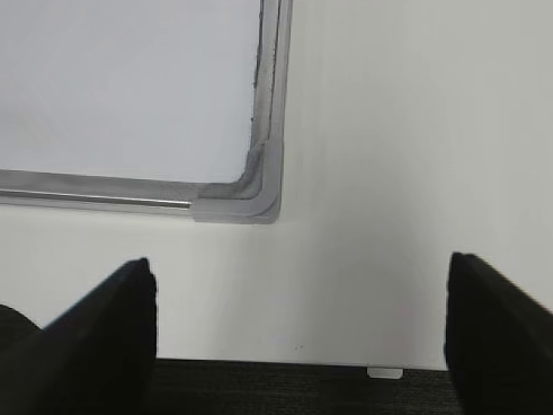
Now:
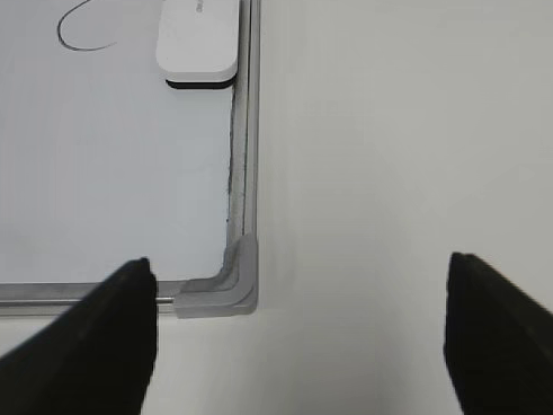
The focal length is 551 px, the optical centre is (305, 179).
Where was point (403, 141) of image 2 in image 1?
[458, 38]
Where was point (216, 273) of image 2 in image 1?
[237, 178]
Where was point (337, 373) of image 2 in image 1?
[358, 295]
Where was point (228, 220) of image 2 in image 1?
[252, 119]
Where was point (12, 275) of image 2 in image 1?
[17, 161]
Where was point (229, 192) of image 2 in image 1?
[255, 86]
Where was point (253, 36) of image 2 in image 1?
out of view
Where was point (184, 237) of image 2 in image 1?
[203, 134]
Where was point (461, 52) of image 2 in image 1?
out of view
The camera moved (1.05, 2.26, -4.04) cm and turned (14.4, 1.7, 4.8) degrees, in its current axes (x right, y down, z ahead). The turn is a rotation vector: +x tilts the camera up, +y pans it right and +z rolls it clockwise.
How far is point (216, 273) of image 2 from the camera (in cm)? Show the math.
Match in image 1: (237, 178)
Lens distortion: small
With the camera's turn undone = (237, 178) rotated by (-14.4, -1.7, -4.8) degrees = (224, 326)
Disparity in y = 326 - 273 = 53 px
Pixels from centre = 326 - 179 = 147 px
Depth = (focal length * move down - pixels from centre * move ahead) / disparity = (551 * 2.26 - 147 * (-4.04)) / 53 = (1245.26 - (-593.88)) / 53 = 1839.14 / 53 = 34.7 cm
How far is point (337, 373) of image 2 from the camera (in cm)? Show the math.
Match in image 1: (358, 295)
Lens distortion: small
With the camera's turn undone = (358, 295) rotated by (-14.4, -1.7, -4.8) degrees = (362, 446)
Disparity in y = 446 - 373 = 73 px
Pixels from centre = 446 - 179 = 267 px
Depth = (focal length * move down - pixels from centre * move ahead) / disparity = (551 * 2.26 - 267 * (-4.04)) / 73 = (1245.26 - (-1078.68)) / 73 = 2323.94 / 73 = 31.8 cm
